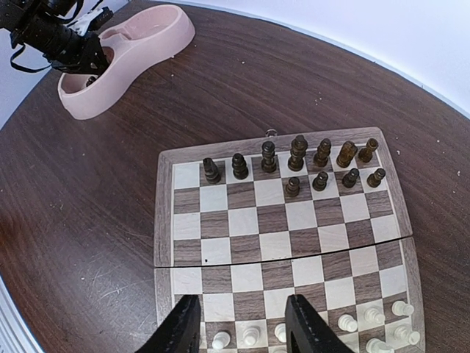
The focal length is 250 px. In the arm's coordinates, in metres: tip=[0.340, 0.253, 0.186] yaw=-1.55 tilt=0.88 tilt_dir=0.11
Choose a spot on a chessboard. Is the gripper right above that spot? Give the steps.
Chessboard: at (335, 245)
Going straight down, the gripper lands at: (259, 296)
Gap right in the picture ≈ 0.080 m
Gap up in the picture ≈ 0.045 m
Picture right, in the arm's axes = (cos(yaw), sin(yaw)) = (cos(-1.55), sin(-1.55)) = (0.021, -1.000)
Picture up, in the arm's axes = (-sin(yaw), cos(yaw)) = (1.000, 0.021)
Move = gap right * picture right + gap up * picture up = 0.080 * (0.021, -1.000) + 0.045 * (1.000, 0.021) = (0.047, -0.079) m
Target = tip + move = (0.340, 0.253) + (0.047, -0.079) = (0.387, 0.174) m
Length of the move = sqrt(0.047^2 + (-0.079)^2) = 0.092 m
Lined up (within 0.02 m)? 0.092 >= 0.02, so no
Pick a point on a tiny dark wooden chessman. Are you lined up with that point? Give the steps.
Tiny dark wooden chessman: at (366, 152)
Going straight down, the gripper lands at: (259, 296)
Gap right in the picture ≈ 0.130 m
Gap up in the picture ≈ 0.142 m
Picture right, in the arm's axes = (cos(yaw), sin(yaw)) = (cos(-1.55), sin(-1.55)) = (0.021, -1.000)
Picture up, in the arm's axes = (-sin(yaw), cos(yaw)) = (1.000, 0.021)
Move = gap right * picture right + gap up * picture up = 0.130 * (0.021, -1.000) + 0.142 * (1.000, 0.021) = (0.145, -0.127) m
Target = tip + move = (0.340, 0.253) + (0.145, -0.127) = (0.485, 0.126) m
Length of the move = sqrt(0.145^2 + (-0.127)^2) = 0.193 m
Lined up (within 0.02 m)? 0.193 >= 0.02, so no
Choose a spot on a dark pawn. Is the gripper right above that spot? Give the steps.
Dark pawn: at (374, 179)
Going straight down, the gripper lands at: (259, 296)
Gap right in the picture ≈ 0.134 m
Gap up in the picture ≈ 0.109 m
Picture right, in the arm's axes = (cos(yaw), sin(yaw)) = (cos(-1.55), sin(-1.55)) = (0.021, -1.000)
Picture up, in the arm's axes = (-sin(yaw), cos(yaw)) = (1.000, 0.021)
Move = gap right * picture right + gap up * picture up = 0.134 * (0.021, -1.000) + 0.109 * (1.000, 0.021) = (0.112, -0.132) m
Target = tip + move = (0.340, 0.253) + (0.112, -0.132) = (0.452, 0.121) m
Length of the move = sqrt(0.112^2 + (-0.132)^2) = 0.173 m
Lined up (within 0.02 m)? 0.173 >= 0.02, so no
